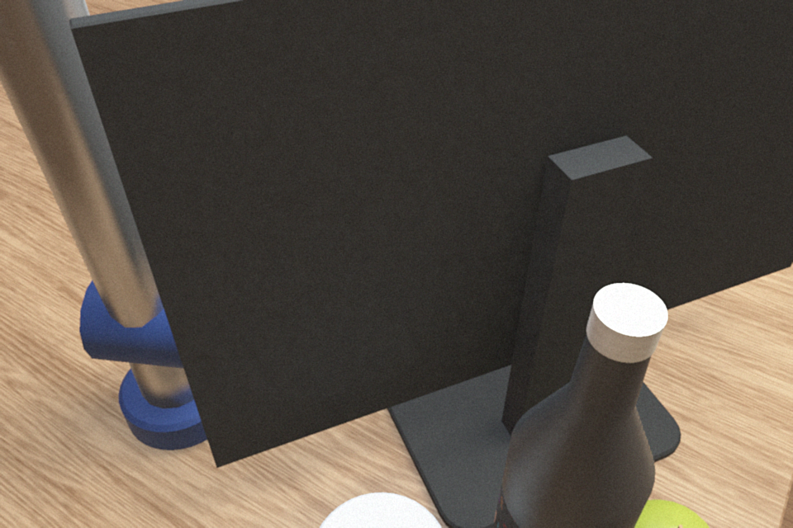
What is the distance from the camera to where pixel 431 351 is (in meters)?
0.497

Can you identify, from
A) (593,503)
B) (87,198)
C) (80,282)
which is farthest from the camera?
(80,282)

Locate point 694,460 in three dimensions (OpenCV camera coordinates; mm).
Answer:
(245, 162, 584)

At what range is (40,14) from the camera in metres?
0.344

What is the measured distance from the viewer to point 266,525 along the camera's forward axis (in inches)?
21.39

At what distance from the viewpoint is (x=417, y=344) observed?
0.485m

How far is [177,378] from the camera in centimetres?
55.9

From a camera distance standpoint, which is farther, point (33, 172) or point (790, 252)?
point (33, 172)

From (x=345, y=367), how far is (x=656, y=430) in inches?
11.34

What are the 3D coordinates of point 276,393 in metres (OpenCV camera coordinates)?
(-0.078, 0.084, 0.459)

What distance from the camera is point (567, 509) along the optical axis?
13.75 inches

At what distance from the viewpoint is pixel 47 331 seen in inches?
27.03

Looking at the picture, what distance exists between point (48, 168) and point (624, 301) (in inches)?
12.80

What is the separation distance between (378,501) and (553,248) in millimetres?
190

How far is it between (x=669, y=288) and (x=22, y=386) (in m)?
0.567

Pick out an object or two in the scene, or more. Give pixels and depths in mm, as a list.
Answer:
- monitor (436, 200): 403 mm

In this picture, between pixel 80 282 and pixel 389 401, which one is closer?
pixel 389 401

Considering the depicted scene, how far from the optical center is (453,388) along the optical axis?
0.624 metres
